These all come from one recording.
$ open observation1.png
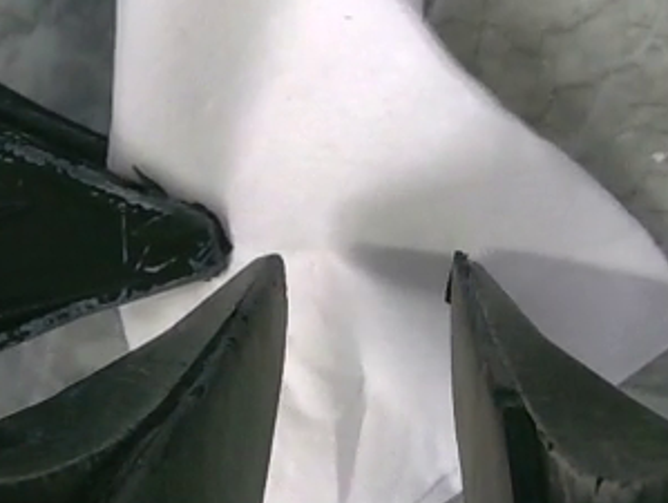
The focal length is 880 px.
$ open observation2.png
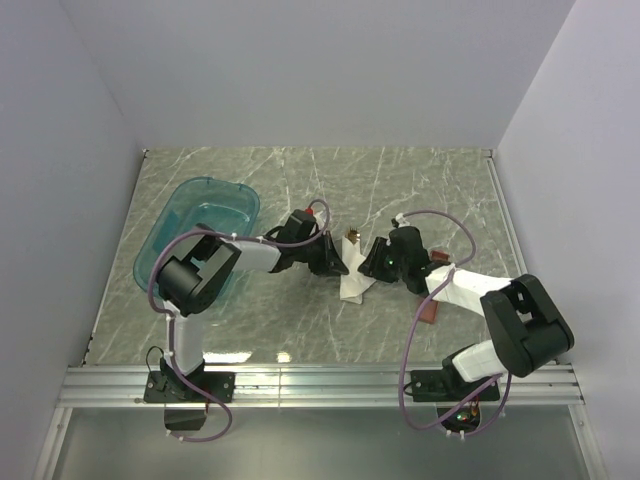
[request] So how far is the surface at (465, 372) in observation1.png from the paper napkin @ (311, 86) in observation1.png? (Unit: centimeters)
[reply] 6.0 cm
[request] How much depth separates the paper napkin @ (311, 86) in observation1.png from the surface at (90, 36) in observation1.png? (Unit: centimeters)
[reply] 5.6 cm
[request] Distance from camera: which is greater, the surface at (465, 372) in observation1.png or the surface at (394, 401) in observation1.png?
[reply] the surface at (394, 401) in observation1.png
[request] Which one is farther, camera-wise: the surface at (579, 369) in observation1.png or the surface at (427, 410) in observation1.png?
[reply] the surface at (427, 410) in observation1.png
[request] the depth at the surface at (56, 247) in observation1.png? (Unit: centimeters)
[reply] 16.5 cm
